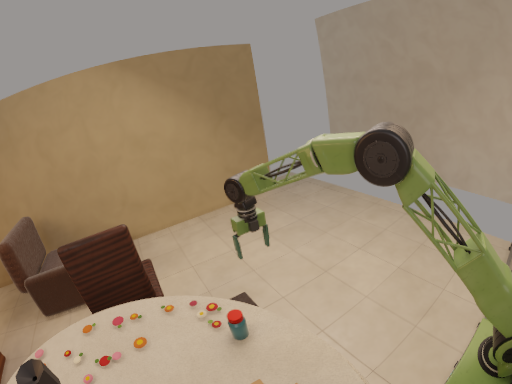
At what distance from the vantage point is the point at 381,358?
129.9cm

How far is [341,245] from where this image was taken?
8.562ft

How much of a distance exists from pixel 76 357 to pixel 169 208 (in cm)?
293.6

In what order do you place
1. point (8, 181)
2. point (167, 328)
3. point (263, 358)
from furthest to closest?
point (8, 181)
point (167, 328)
point (263, 358)

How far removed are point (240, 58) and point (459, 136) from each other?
3.590 m

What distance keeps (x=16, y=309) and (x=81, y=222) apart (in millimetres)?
1569

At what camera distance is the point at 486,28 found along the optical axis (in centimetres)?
193.8

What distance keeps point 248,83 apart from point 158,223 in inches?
100.28

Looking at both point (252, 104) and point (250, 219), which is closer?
point (250, 219)

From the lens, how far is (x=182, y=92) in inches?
130.78

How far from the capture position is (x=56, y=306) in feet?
6.376

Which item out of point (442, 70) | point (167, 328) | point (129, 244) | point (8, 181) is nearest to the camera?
point (167, 328)

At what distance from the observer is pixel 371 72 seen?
13.027 feet

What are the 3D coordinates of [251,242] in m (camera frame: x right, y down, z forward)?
(-0.053, 0.593, 2.980)

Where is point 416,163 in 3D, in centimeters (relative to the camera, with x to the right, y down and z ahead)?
(31.7, -5.6, 43.8)

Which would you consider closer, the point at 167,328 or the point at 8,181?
the point at 167,328

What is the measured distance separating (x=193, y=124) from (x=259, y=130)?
1111 millimetres

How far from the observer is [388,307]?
1.690 metres

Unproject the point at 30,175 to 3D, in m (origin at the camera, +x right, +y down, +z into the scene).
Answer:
(-2.973, -0.218, 2.468)

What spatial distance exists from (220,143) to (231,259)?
1849 millimetres

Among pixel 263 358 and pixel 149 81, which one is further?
pixel 149 81

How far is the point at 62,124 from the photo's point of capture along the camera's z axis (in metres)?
2.578

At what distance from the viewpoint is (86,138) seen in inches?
110.21
